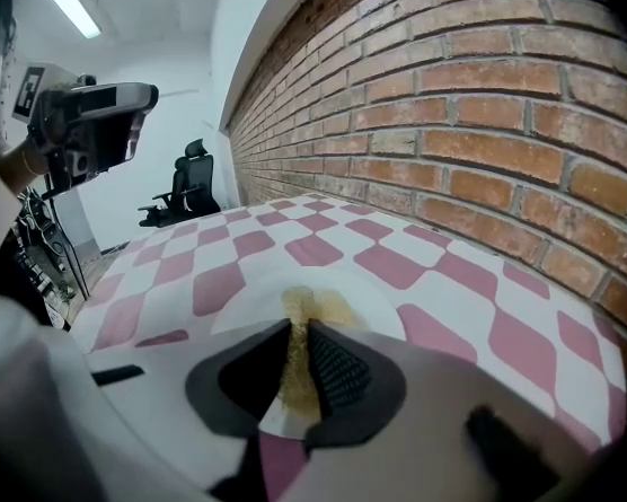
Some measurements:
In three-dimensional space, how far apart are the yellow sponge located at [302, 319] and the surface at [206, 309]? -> 12.1 cm
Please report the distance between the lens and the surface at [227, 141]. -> 204.8 cm
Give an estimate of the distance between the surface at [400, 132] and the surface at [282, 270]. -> 33.9 cm
